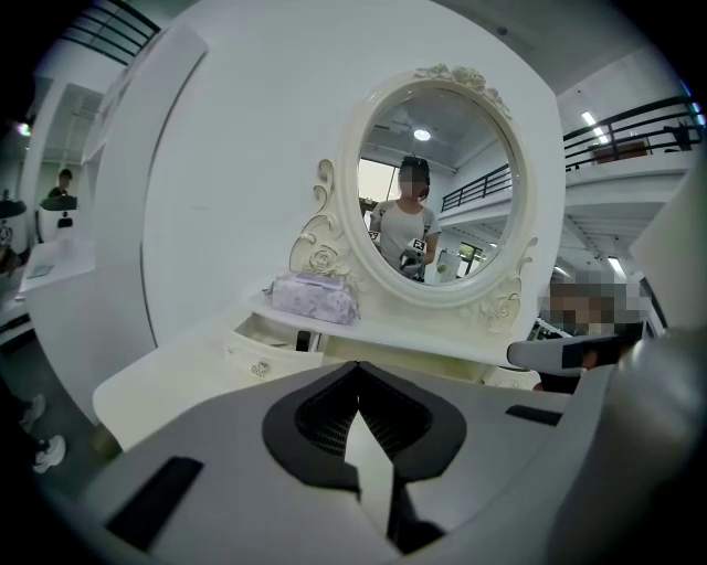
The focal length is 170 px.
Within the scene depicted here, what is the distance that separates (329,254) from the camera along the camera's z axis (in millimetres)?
368

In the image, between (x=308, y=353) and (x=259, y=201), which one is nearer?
(x=308, y=353)

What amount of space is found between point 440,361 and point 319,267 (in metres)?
0.40

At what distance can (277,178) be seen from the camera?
0.35 meters

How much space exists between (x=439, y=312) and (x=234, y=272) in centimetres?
57.3

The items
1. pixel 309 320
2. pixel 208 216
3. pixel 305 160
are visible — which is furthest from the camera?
pixel 208 216

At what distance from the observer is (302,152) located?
0.33m

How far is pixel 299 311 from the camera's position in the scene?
0.29m

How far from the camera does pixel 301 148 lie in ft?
1.09

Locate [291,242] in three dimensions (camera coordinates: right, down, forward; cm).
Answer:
(-15.4, -9.6, 38.3)

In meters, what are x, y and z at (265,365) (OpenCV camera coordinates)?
(-0.136, 0.128, 0.221)

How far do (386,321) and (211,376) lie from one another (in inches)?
14.24

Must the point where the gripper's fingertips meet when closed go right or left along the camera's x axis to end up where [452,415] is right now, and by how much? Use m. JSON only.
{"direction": "right", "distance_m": 0.029}

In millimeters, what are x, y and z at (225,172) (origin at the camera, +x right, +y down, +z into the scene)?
(-370, -315, 358)

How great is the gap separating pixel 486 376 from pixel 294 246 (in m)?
0.56

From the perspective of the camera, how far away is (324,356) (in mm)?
335

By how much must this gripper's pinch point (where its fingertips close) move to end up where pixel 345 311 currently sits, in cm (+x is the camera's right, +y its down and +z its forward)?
(-2.5, 0.0, 18.6)

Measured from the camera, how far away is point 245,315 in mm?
281

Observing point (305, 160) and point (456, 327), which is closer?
point (305, 160)

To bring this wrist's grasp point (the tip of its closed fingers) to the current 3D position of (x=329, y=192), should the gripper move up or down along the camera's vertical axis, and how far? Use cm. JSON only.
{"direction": "up", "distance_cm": 25.3}

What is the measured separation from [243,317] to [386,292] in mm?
309

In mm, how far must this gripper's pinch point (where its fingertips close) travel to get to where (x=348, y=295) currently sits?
193

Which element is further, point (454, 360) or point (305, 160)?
point (454, 360)

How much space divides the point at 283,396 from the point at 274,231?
403 millimetres

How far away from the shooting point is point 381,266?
14.49 inches

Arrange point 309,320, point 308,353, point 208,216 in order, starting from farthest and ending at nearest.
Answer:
1. point 208,216
2. point 309,320
3. point 308,353

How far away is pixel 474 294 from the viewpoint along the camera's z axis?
371 millimetres
